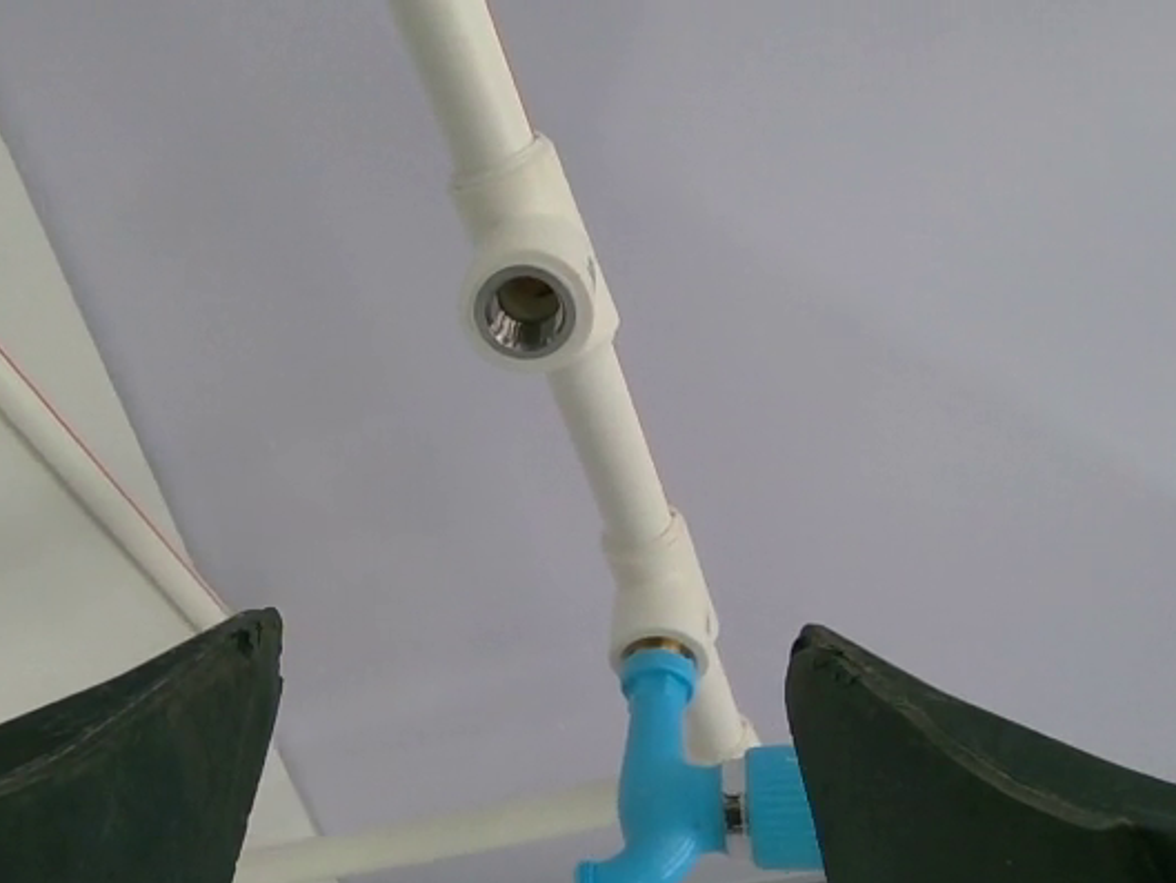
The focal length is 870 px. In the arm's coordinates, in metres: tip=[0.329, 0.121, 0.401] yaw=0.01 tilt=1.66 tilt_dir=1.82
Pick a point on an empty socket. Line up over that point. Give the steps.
Empty socket: at (532, 312)
Where the gripper would land: left of the picture
Gap right in the picture ≈ -0.009 m, ignoring height (the point only appears right of the landing spot because of the viewpoint)
Gap up in the picture ≈ 0.124 m
Picture right, in the arm's axes = (cos(yaw), sin(yaw)) = (cos(0.01), sin(0.01)) = (1.000, 0.010)
Picture up, in the arm's axes = (-sin(yaw), cos(yaw)) = (-0.010, 1.000)
Move = gap right × picture right + gap up × picture up = -0.009 × (1.000, 0.010) + 0.124 × (-0.010, 1.000) = (-0.010, 0.124) m
Target = tip + move = (0.329, 0.121) + (-0.010, 0.124) = (0.319, 0.245) m
Length of the move = √((-0.010)² + 0.124²) = 0.124 m
Lined up before moving (within 0.02 m)? 0.124 ≥ 0.02, so no
